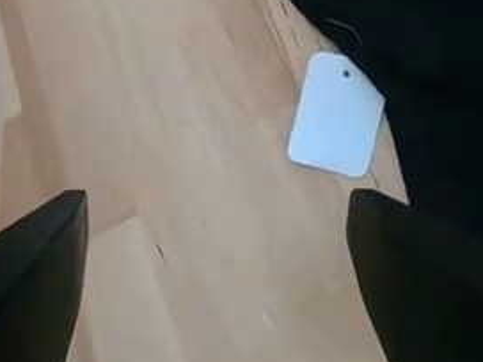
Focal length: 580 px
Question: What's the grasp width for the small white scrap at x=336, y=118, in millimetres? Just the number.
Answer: 36

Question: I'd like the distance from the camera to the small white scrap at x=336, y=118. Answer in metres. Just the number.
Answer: 0.255

